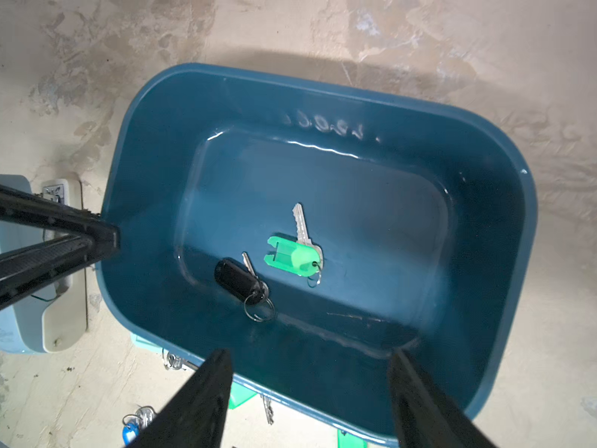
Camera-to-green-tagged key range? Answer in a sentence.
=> It's about 0.202 m away.
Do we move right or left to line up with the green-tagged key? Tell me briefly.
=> The green-tagged key? left.
